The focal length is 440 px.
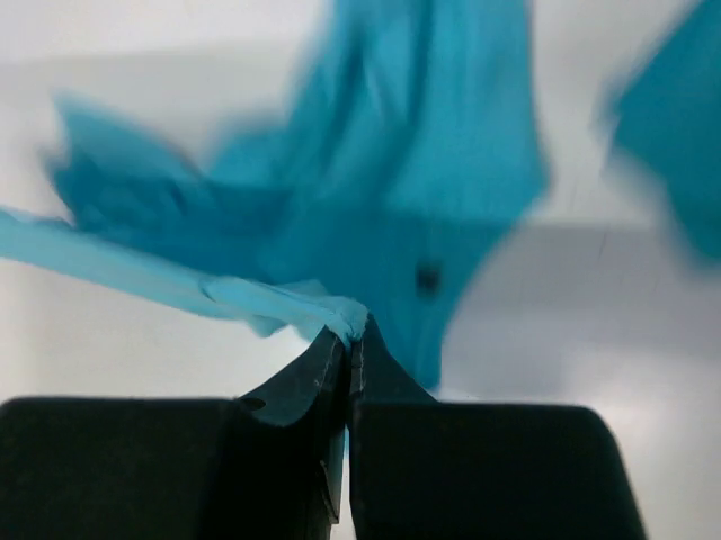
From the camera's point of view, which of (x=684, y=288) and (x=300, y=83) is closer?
(x=684, y=288)

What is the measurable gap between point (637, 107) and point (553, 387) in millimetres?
202

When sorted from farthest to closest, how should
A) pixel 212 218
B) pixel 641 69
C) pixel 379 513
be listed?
pixel 212 218 > pixel 641 69 > pixel 379 513

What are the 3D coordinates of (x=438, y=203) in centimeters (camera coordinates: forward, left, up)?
(33.4, -5.1, 4.8)

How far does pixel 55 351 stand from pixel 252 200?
1.126 ft

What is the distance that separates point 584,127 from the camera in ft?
0.967

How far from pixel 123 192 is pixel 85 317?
167 mm

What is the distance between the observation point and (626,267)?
299 mm

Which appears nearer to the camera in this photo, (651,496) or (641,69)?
(641,69)

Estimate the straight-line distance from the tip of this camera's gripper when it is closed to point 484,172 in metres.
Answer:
0.211

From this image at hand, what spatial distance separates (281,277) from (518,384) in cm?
20.8

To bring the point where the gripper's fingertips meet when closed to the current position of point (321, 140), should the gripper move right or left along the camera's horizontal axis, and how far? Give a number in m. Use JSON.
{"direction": "left", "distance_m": 0.033}

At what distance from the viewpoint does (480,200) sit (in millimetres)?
324

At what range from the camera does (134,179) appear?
42.0 centimetres

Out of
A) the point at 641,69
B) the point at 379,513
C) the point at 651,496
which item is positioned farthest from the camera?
the point at 651,496

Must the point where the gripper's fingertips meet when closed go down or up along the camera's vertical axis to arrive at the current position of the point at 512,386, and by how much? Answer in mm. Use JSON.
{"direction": "down", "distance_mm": 73}

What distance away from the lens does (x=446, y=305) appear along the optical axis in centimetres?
34.6

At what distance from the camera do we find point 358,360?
0.326ft

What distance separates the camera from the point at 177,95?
40.0 centimetres

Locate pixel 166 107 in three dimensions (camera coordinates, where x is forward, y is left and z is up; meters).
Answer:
(0.406, 0.189, 0.148)

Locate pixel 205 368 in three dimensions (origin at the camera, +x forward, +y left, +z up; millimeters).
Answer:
(441, 165, -102)

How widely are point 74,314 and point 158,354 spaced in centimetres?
12.3

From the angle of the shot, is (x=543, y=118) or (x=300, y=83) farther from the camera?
(x=300, y=83)

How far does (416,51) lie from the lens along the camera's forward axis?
31.6 centimetres

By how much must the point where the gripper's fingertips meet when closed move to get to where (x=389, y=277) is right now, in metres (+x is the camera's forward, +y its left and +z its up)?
(0.203, -0.021, 0.011)

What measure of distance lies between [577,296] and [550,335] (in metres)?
0.035

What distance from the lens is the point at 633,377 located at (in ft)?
1.012
